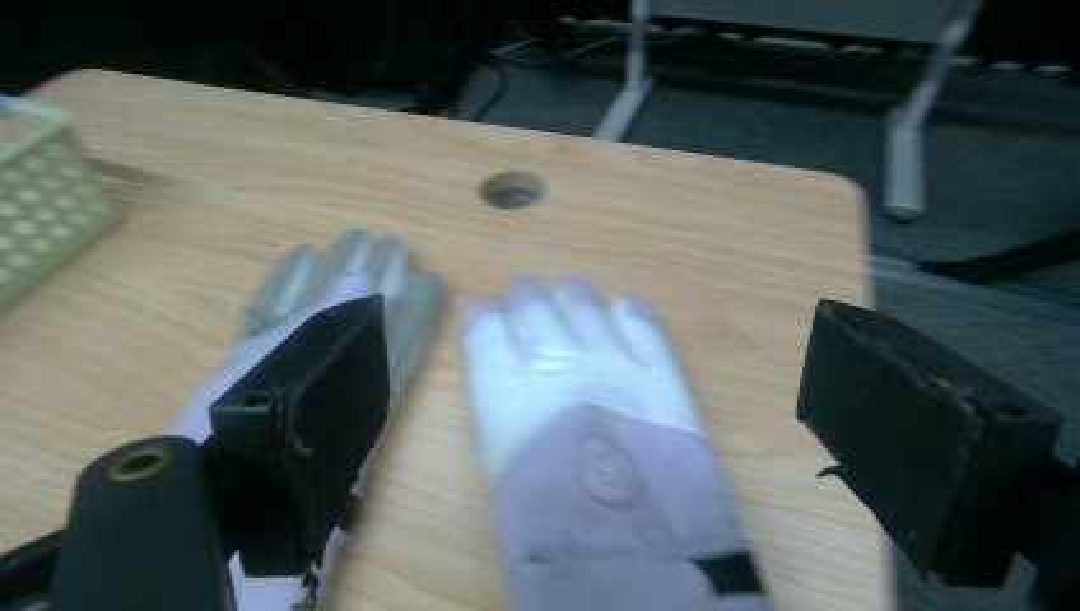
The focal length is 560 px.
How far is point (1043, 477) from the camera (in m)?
0.064
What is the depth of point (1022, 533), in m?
0.066
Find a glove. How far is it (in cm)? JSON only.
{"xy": [620, 538], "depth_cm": 21.1}
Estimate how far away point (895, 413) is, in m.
0.075
